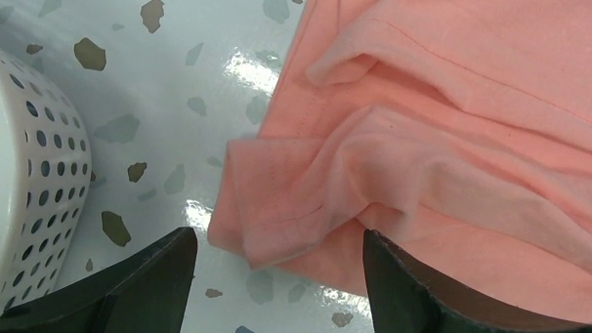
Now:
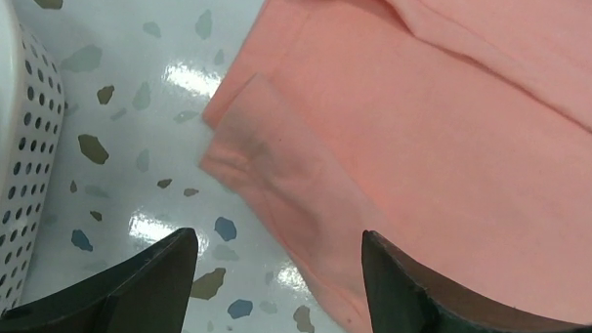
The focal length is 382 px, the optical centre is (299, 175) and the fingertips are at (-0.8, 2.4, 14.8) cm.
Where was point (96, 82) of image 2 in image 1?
[128, 156]
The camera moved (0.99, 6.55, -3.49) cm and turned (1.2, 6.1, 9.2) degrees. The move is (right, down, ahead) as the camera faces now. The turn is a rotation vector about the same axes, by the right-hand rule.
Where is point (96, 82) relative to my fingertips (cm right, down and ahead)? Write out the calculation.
In image 1: (128, 156)
Lens distortion: small
Corrected for the turn = (128, 156) rotated by (-1.2, -6.1, -9.2) degrees = (76, 196)
Shift in y = 196 - 82 = 114 px
Pixels from centre = 196 - 175 = 21 px
Depth = (focal length * move down - pixels from centre * move ahead) / shift = (382 * 6.55 - 21 * (-3.49)) / 114 = (2502.1 - (-73.29)) / 114 = 2575.39 / 114 = 22.6 cm
Right of the camera = (x - centre x) * depth / focal length = (96 - 299) * 22.6 / 382 = -12.0 cm
Down from the camera = (y - centre y) * depth / focal length = (82 - 175) * 22.6 / 382 = -5.5 cm
Offset = (right, down, depth) - fingertips = (-12.0, -5.5, 22.6) - (-0.8, 2.4, 14.8) = (-11.2, -7.9, 7.8) cm
Is that point where the fingertips would close? no
